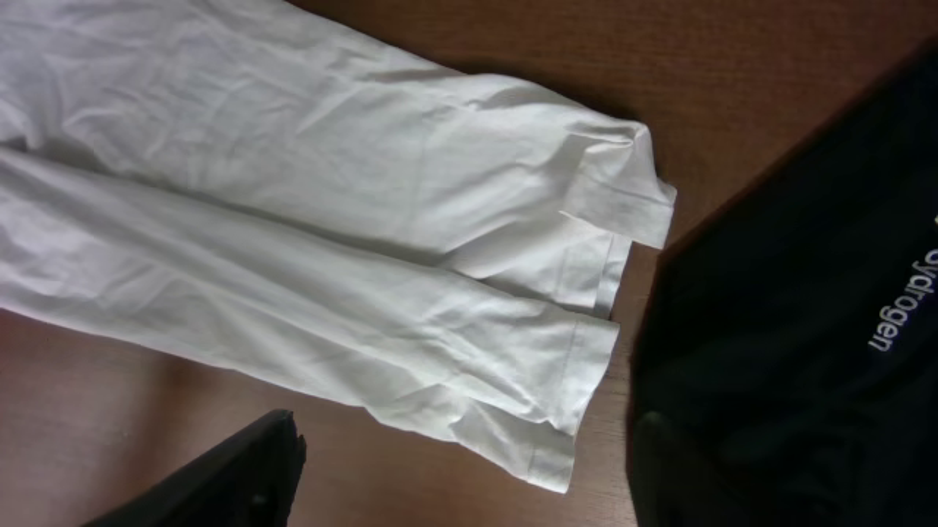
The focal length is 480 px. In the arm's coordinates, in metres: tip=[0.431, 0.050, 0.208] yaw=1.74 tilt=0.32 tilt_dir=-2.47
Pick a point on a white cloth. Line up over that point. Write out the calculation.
White cloth: at (314, 211)
Going straight down, the gripper lands at: (519, 269)
Gap right in the picture ≈ -0.140 m
Gap up in the picture ≈ 0.035 m
Picture right, in the arm's axes = (cos(yaw), sin(yaw)) = (cos(1.74), sin(1.74)) = (-0.168, 0.986)
Picture up, in the arm's axes = (-sin(yaw), cos(yaw)) = (-0.986, -0.168)
Move = gap right × picture right + gap up × picture up = -0.140 × (-0.168, 0.986) + 0.035 × (-0.986, -0.168) = (-0.011, -0.144) m
New position = tip + move = (0.431, 0.050) + (-0.011, -0.144) = (0.420, -0.094) m
Distance to move = √((-0.011)² + (-0.144)²) = 0.144 m
Lined up before moving (within 0.02 m)? 0.144 ≥ 0.02, so no
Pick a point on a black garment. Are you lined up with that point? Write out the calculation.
Black garment: at (786, 366)
Going straight down, the gripper lands at: (519, 269)
Gap right in the picture ≈ 0.156 m
Gap up in the picture ≈ -0.051 m
Picture right, in the arm's axes = (cos(yaw), sin(yaw)) = (cos(1.74), sin(1.74)) = (-0.168, 0.986)
Picture up, in the arm's axes = (-sin(yaw), cos(yaw)) = (-0.986, -0.168)
Move = gap right × picture right + gap up × picture up = 0.156 × (-0.168, 0.986) + (-0.051) × (-0.986, -0.168) = (0.024, 0.162) m
New position = tip + move = (0.431, 0.050) + (0.024, 0.162) = (0.455, 0.212) m
Distance to move = √(0.024² + 0.162²) = 0.164 m
Lined up (within 0.02 m)? 0.164 ≥ 0.02, so no
